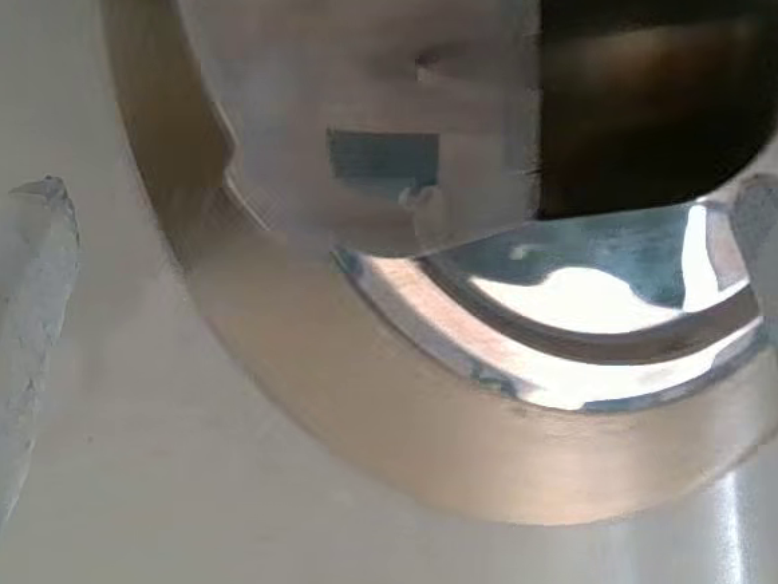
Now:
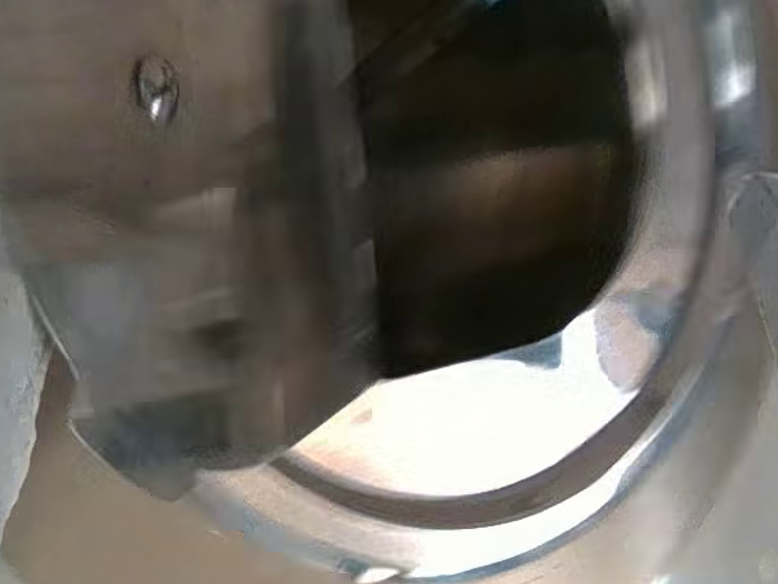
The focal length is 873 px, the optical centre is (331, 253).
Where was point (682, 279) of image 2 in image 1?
out of view
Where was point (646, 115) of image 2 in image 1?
out of view
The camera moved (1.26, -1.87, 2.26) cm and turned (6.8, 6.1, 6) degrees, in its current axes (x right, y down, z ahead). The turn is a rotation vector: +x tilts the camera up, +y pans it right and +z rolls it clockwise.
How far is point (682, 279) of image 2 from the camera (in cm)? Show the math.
Same point in image 1: out of view, so can't triangulate
Depth ≈ 27.9 cm
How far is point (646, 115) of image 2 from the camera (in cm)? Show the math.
Same point in image 1: out of view, so can't triangulate
Depth ≈ 27.0 cm
